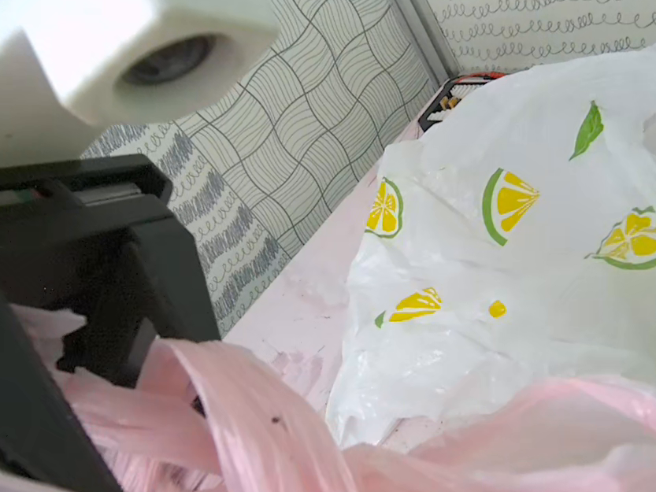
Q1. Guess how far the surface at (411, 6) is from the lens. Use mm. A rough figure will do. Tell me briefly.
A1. 712 millimeters from the camera.

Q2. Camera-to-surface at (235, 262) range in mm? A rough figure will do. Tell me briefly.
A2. I'd estimate 701 millimeters.

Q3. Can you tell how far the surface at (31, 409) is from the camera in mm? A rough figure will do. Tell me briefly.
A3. Maybe 103 millimeters.

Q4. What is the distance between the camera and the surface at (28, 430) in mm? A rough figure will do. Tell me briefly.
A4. Its depth is about 101 millimeters.

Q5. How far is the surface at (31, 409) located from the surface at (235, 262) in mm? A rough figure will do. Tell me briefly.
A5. They're about 601 millimeters apart.

